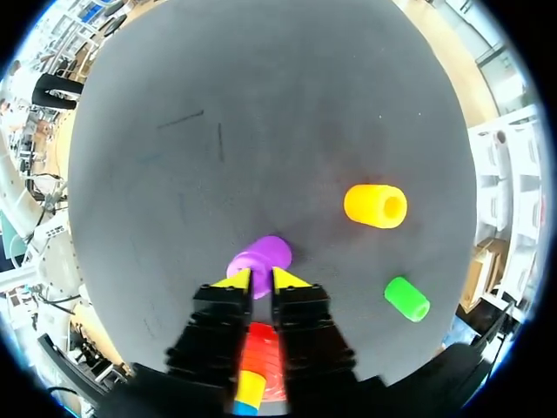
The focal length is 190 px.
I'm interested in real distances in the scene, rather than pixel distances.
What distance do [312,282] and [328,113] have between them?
15.1cm

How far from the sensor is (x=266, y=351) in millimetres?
139

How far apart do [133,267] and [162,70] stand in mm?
250

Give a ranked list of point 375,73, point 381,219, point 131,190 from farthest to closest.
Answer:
point 131,190, point 375,73, point 381,219

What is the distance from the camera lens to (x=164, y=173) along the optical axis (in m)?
0.161

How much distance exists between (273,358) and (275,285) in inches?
4.99

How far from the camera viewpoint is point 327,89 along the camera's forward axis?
0.460 ft

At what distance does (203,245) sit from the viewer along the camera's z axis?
161 mm

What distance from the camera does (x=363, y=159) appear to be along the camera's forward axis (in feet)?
0.465

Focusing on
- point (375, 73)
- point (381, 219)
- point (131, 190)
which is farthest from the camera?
point (131, 190)

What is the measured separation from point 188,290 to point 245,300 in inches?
5.07

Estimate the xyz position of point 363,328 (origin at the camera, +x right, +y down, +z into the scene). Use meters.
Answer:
(0.106, 0.140, 0.150)

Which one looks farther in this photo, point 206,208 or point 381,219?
point 206,208

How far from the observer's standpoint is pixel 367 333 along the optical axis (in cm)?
15.0

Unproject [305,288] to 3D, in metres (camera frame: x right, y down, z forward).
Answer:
(0.018, 0.040, 0.079)

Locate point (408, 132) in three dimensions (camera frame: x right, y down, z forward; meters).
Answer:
(0.139, -0.070, 0.134)

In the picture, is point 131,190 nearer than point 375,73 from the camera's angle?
No

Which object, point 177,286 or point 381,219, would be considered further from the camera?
point 177,286

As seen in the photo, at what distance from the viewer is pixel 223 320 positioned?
6.6cm

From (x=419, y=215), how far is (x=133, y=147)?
318 millimetres

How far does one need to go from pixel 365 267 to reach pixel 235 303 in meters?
0.131

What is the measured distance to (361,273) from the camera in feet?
0.484

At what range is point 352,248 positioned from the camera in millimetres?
147
